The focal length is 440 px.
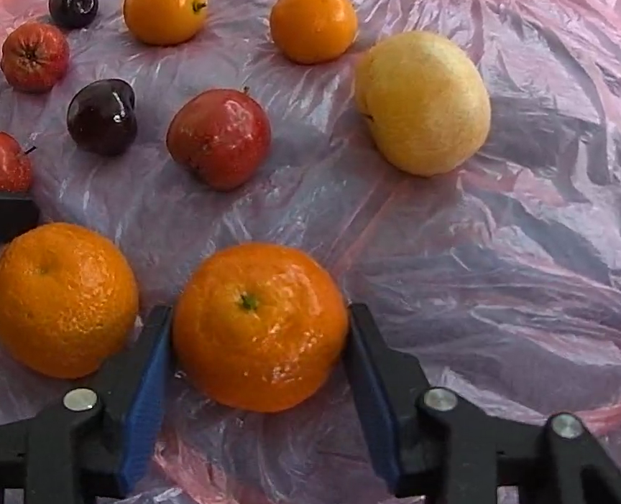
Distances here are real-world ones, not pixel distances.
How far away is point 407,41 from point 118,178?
113 millimetres

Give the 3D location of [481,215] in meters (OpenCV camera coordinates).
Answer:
(0.057, -0.011, 0.140)

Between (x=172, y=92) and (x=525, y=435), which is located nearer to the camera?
(x=525, y=435)

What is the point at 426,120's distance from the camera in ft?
0.430

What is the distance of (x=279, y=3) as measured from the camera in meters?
0.172

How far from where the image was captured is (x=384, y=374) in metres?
0.090

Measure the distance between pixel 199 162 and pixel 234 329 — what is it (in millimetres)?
63

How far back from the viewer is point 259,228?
134 millimetres

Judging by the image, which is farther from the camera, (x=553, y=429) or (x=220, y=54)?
(x=220, y=54)

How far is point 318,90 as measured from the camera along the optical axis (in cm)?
17.1

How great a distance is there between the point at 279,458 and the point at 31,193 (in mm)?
126

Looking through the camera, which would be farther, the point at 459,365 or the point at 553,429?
the point at 459,365

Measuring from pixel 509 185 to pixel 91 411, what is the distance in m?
0.143

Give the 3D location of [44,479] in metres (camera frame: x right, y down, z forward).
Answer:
(-0.040, 0.038, 0.054)

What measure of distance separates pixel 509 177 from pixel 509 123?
2.7 centimetres

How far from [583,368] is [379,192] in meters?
0.090

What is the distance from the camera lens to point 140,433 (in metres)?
0.077

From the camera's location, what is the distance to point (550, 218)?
0.455ft

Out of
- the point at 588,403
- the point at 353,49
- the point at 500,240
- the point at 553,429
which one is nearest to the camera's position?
the point at 553,429

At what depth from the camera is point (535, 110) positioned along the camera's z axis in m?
0.161

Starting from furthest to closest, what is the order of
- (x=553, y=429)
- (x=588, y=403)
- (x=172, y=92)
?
(x=172, y=92), (x=588, y=403), (x=553, y=429)

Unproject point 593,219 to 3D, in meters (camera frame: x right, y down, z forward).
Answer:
(0.104, -0.009, 0.138)

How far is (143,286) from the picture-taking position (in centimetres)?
12.8
